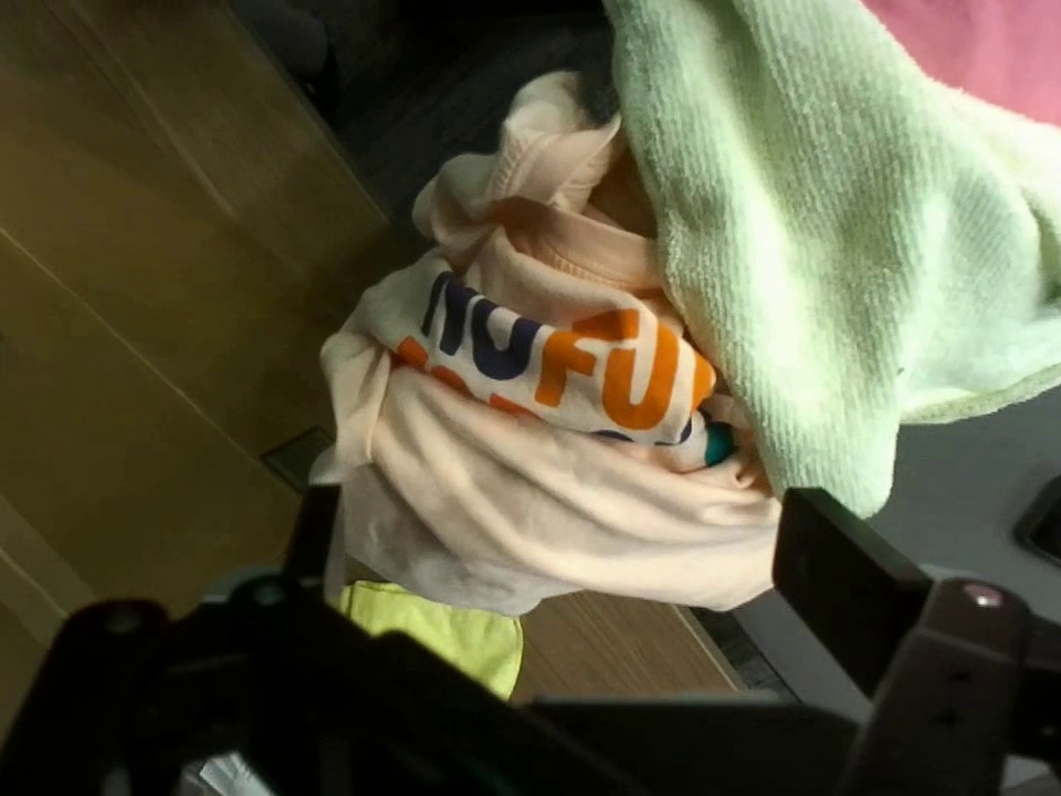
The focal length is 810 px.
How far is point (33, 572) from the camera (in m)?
0.528
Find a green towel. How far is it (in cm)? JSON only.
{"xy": [885, 274], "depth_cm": 22.4}
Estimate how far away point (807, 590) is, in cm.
14.8
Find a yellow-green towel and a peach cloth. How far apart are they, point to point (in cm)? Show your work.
Yellow-green towel: pixel (473, 637), depth ≈ 72.7 cm
Peach cloth: pixel (512, 510), depth ≈ 29.2 cm
Gap in the image plane ≈ 17.3 cm
Depth gap = 72.7 - 29.2 = 43.5 cm
Distance = sqrt(gap in the image plane^2 + depth gap^2) = sqrt(17.3^2 + 43.5^2) = 46.8 cm
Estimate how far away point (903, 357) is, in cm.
23.2
